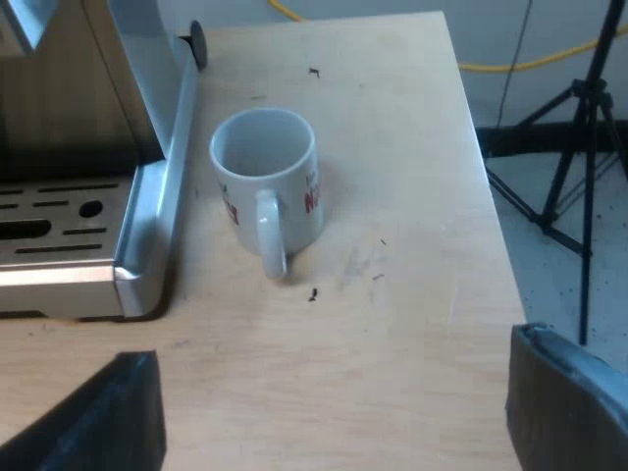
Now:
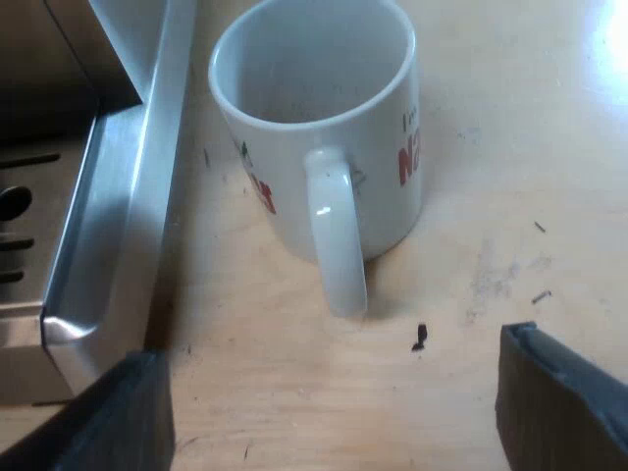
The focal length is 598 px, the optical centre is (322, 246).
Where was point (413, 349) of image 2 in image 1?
[309, 300]
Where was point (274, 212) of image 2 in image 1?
[237, 223]
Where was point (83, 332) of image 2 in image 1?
[134, 276]
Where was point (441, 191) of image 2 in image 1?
[333, 220]
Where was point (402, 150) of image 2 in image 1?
[307, 194]
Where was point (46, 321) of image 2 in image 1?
[116, 268]
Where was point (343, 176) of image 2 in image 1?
[274, 204]
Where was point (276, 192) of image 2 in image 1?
[239, 212]
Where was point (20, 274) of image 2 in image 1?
[100, 245]
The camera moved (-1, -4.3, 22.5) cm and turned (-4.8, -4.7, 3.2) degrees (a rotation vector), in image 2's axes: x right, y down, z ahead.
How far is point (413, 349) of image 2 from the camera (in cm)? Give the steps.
In image 1: (309, 300)
Lens distortion: small
Corrected for the turn = (309, 300) rotated by (4.8, 4.7, -3.2) degrees = (360, 249)
Shift in y = 249 − 349 = -100 px
Pixels from centre = 249 − 246 = 3 px
Depth = (focal length × move down − pixels from centre × move ahead) / shift = (598 × (-4.3) − 3 × 22.5) / (-100) = (-2571.4 − 67.5) / (-100) = -2638.9 / (-100) = 26.4 cm
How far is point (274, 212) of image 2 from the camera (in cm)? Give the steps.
In image 1: (237, 223)
Lens distortion: small
Corrected for the turn = (237, 223) rotated by (4.8, 4.7, -3.2) degrees = (284, 176)
Shift in y = 176 − 212 = -36 px
Pixels from centre = 176 − 246 = -70 px
Depth = (focal length × move down − pixels from centre × move ahead) / shift = (598 × (-4.3) − (-70) × 22.5) / (-36) = (-2571.4 − (-1575)) / (-36) = -996.4 / (-36) = 27.7 cm
